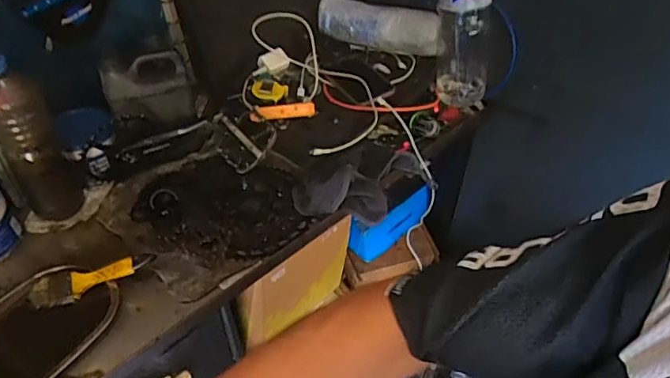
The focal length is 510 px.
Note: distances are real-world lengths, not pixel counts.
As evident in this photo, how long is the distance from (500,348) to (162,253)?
56.1 centimetres

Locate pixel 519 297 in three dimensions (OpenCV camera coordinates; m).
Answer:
(0.111, 0.066, 0.309)

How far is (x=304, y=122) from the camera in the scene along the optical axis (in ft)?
2.864

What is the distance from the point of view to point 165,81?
0.822m

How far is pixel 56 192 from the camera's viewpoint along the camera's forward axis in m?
0.759

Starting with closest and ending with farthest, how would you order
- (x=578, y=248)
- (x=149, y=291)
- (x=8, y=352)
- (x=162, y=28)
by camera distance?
(x=578, y=248)
(x=149, y=291)
(x=162, y=28)
(x=8, y=352)

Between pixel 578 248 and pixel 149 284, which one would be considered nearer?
pixel 578 248

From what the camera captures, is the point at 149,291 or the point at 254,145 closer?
the point at 149,291

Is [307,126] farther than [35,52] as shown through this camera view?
Yes

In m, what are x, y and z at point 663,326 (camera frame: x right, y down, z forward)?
(0.152, 0.064, 0.238)

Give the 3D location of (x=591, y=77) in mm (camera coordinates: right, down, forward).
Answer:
(449, -194, 898)

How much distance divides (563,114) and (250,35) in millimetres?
606

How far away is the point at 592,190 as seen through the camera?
114.9 centimetres

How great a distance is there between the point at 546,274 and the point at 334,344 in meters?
0.163

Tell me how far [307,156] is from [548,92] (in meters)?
0.457

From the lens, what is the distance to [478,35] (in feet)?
2.913

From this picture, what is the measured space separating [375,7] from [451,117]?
10.30 inches

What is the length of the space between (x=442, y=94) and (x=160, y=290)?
1.989 ft

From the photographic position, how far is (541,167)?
3.635 ft

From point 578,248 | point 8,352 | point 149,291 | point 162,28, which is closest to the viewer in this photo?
point 578,248

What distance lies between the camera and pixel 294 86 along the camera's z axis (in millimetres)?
1015

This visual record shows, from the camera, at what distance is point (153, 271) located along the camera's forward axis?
0.728 m

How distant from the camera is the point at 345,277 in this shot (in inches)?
48.36
